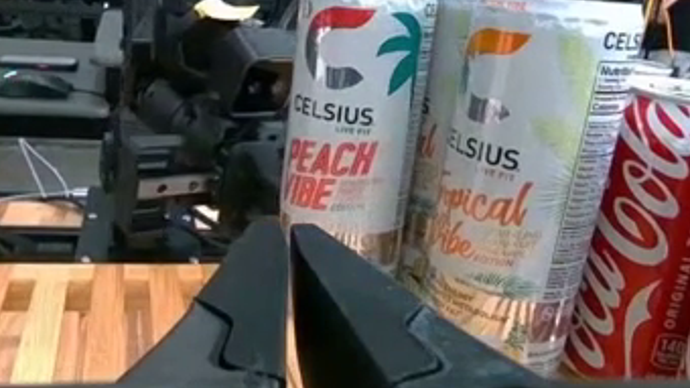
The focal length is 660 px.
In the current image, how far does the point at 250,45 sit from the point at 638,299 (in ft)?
0.766

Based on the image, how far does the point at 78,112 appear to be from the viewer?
0.985 metres

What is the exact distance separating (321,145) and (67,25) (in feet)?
11.227

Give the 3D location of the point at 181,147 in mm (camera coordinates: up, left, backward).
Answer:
(28, 100, -392)

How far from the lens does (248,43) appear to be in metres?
0.381

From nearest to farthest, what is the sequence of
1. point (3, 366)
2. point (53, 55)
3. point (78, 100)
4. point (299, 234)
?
point (299, 234) < point (3, 366) < point (78, 100) < point (53, 55)

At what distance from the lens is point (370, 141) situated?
0.287m

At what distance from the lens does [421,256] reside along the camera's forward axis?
0.311m

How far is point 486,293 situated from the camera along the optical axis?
0.831 feet

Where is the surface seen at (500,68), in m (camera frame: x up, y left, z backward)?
(0.043, -0.051, -0.230)

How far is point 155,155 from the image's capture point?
365mm

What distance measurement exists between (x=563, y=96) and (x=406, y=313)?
16.9cm

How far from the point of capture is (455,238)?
25.6 cm

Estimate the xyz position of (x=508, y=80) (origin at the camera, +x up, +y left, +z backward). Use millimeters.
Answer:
(39, -54, -229)

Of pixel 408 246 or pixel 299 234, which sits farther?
pixel 408 246

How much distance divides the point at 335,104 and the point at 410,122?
0.036 metres

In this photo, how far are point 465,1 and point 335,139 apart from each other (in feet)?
0.261

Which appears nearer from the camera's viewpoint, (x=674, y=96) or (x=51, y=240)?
(x=674, y=96)

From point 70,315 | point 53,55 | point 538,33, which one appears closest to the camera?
point 538,33

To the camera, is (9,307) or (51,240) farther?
(51,240)

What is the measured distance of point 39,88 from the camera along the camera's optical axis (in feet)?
3.401

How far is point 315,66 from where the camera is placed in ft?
0.923
